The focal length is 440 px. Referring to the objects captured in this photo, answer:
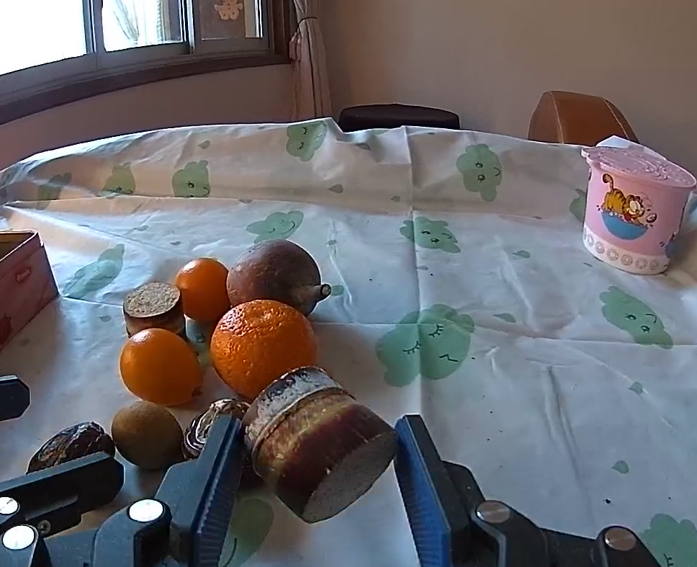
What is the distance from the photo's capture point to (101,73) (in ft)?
4.075

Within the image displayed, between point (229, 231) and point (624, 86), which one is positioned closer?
point (229, 231)

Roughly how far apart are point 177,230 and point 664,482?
0.382 meters

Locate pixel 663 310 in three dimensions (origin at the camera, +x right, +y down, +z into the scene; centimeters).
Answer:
(22.5, 1.5, 25.7)

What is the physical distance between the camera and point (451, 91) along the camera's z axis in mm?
2280

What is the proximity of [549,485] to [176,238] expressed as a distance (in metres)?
0.320

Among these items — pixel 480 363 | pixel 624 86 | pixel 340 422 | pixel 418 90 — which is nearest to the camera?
pixel 340 422

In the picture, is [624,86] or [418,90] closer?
[624,86]

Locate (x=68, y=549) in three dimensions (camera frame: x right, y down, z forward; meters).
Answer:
(-0.052, 0.049, 0.059)

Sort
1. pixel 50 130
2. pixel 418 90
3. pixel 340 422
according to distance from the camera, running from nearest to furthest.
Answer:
pixel 340 422 → pixel 50 130 → pixel 418 90

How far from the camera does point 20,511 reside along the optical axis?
0.075m

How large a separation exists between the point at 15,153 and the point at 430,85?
2.076 metres

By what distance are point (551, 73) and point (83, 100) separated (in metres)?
2.185

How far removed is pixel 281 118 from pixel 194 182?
202.5 cm

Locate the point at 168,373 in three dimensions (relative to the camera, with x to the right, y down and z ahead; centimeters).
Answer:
(-7.7, 3.8, 17.5)

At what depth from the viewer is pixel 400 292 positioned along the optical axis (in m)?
0.264

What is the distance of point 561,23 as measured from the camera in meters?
1.846

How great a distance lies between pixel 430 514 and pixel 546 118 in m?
1.593

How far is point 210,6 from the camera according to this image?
69.05 inches

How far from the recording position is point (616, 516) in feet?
0.431

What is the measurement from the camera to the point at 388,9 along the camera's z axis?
7.139ft

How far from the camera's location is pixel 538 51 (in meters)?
1.979
